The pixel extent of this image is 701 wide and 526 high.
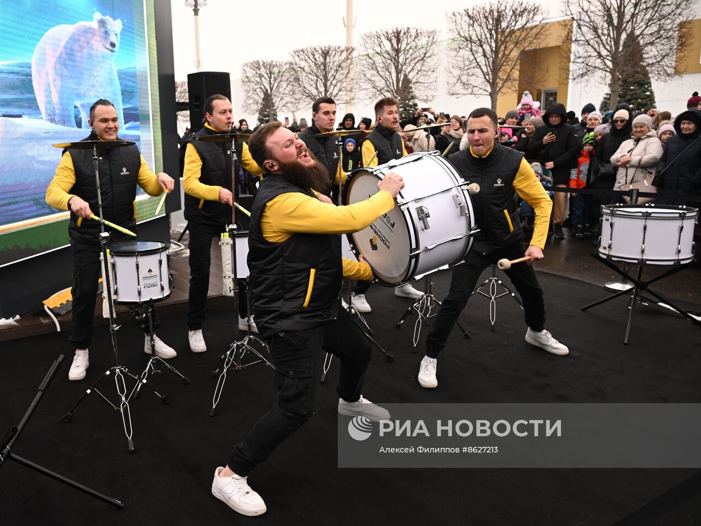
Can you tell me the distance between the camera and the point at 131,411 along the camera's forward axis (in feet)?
13.2

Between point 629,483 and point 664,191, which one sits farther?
point 664,191

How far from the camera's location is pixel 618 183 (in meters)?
8.79

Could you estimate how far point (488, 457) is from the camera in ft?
11.4

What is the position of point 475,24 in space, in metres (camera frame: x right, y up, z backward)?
(5.76, 11.05, -26.79)

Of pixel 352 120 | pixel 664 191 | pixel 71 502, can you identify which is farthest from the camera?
pixel 352 120

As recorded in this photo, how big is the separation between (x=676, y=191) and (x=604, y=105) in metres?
17.0

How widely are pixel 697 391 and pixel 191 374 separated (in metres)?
3.88

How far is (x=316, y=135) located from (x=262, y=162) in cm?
210

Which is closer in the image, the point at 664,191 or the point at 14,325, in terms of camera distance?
the point at 14,325

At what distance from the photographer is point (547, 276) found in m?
7.54

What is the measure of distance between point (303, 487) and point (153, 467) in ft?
3.02

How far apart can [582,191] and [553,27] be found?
77.1ft

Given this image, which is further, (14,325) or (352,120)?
(352,120)

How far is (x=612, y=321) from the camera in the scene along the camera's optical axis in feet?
19.3

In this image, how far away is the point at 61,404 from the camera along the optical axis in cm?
417

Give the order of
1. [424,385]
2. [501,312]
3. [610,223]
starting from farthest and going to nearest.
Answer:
[501,312] > [610,223] > [424,385]

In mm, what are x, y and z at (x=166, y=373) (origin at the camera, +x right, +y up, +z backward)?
(-1522, -908, -4721)

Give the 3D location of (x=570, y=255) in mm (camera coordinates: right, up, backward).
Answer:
(3243, 106, -8582)

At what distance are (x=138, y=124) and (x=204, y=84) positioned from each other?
5.33ft

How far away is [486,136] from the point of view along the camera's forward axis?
4368mm

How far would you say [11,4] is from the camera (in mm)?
5410

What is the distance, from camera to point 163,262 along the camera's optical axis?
4.18m
